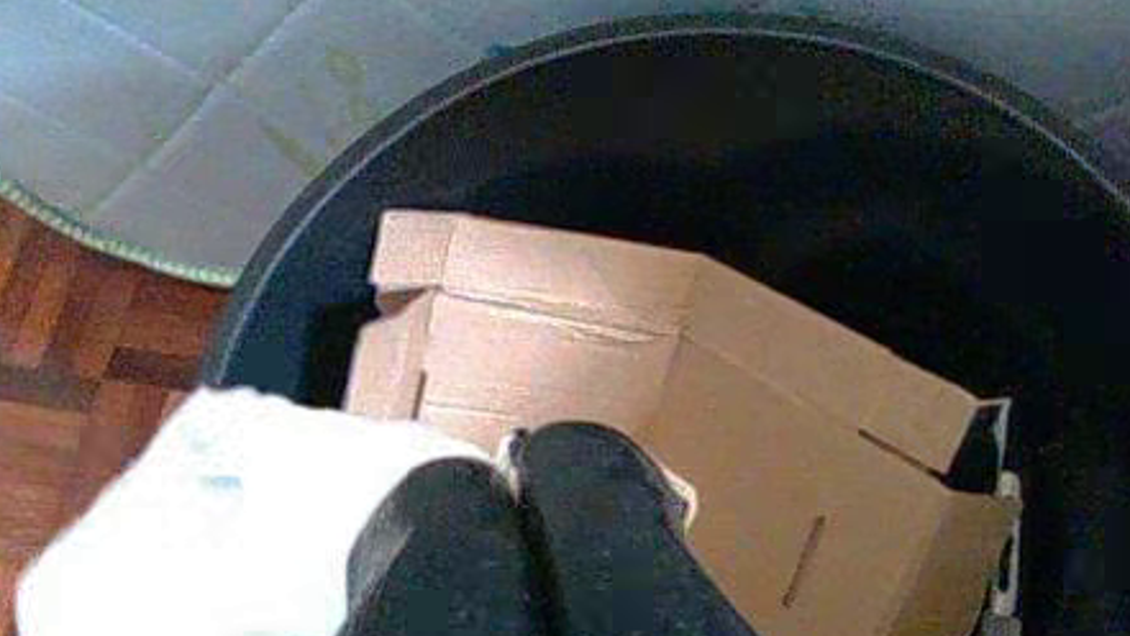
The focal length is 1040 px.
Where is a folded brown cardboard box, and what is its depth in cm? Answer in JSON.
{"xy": [695, 439], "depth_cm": 38.7}
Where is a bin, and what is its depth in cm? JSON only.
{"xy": [1105, 478], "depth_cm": 30.8}
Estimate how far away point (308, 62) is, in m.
0.405
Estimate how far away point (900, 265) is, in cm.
34.6
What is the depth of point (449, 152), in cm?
34.0
